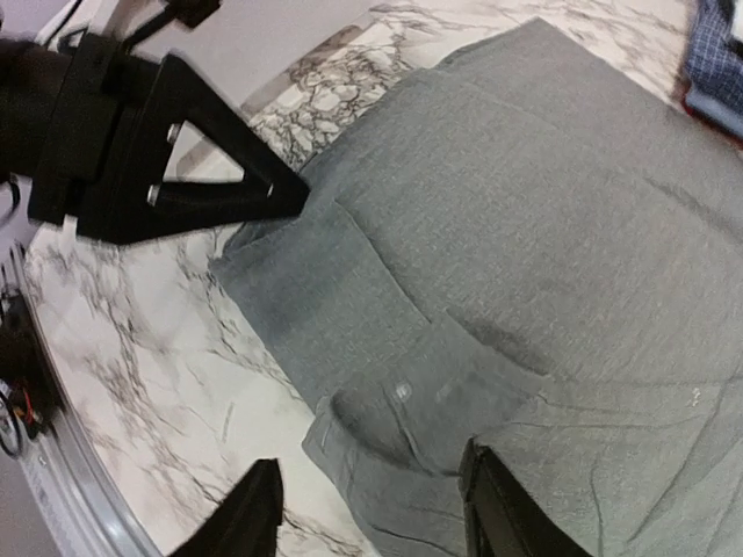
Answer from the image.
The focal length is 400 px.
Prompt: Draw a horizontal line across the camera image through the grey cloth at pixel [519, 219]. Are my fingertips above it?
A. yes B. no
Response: B

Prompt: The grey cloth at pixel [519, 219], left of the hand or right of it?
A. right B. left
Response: A

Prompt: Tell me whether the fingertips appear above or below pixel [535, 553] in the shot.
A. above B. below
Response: A

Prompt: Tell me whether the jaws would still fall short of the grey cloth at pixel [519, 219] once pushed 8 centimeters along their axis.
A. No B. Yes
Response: B

